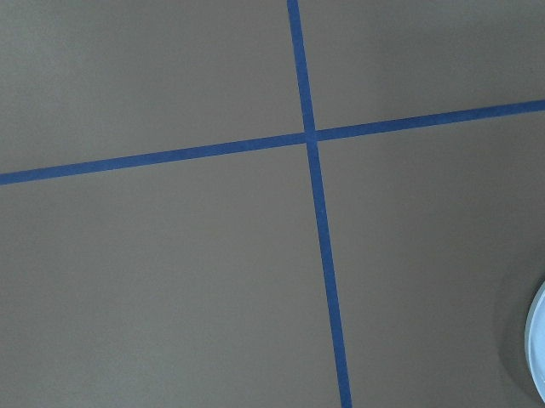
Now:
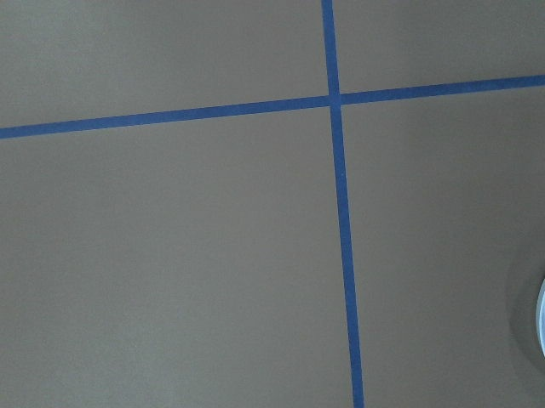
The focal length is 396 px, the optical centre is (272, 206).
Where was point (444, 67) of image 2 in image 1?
[418, 99]
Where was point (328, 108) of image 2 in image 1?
[304, 144]
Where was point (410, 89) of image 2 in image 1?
[386, 123]
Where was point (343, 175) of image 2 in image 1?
[323, 212]
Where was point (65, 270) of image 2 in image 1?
[38, 325]
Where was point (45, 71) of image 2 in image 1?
[10, 119]
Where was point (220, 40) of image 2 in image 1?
[192, 80]
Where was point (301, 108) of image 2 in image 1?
[277, 146]
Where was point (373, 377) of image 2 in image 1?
out of view
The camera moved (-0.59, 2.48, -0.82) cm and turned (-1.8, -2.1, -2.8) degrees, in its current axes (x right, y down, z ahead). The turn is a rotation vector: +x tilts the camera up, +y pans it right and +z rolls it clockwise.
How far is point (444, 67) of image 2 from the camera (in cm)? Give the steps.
Match in image 1: (418, 99)
Lens distortion: small
Corrected for the turn = (418, 99) rotated by (1.8, 2.1, 2.8) degrees = (442, 92)
Shift in y = 92 - 67 = 25 px
Pixels from centre = 92 - 206 = -114 px
Depth = (focal length * move down - pixels from centre * move ahead) / shift = (396 * 2.48 - (-114) * (-0.82)) / 25 = (982.08 - 93.48) / 25 = 888.6 / 25 = 35.5 cm
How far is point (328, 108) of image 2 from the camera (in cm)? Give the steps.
Match in image 1: (304, 144)
Lens distortion: small
Corrected for the turn = (304, 144) rotated by (1.8, 2.1, 2.8) degrees = (322, 133)
Shift in y = 133 - 108 = 25 px
Pixels from centre = 133 - 206 = -73 px
Depth = (focal length * move down - pixels from centre * move ahead) / shift = (396 * 2.48 - (-73) * (-0.82)) / 25 = (982.08 - 59.86) / 25 = 922.22 / 25 = 36.9 cm
